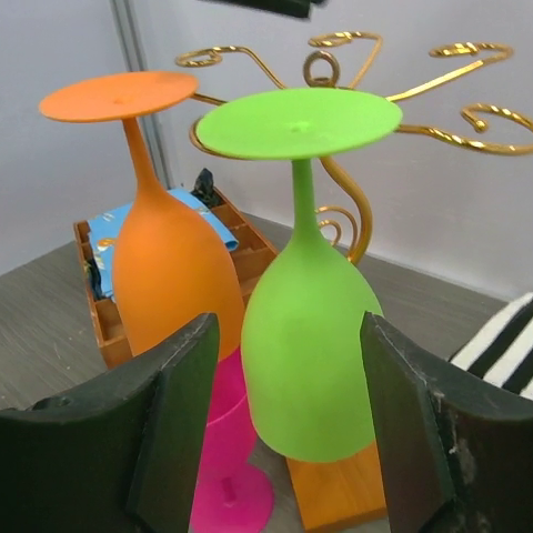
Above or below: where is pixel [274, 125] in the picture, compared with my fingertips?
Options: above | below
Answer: above
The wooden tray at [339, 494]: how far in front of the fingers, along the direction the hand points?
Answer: 0.8 centimeters
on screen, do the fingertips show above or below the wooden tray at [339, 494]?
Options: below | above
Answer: above
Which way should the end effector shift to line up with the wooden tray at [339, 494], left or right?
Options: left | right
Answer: right
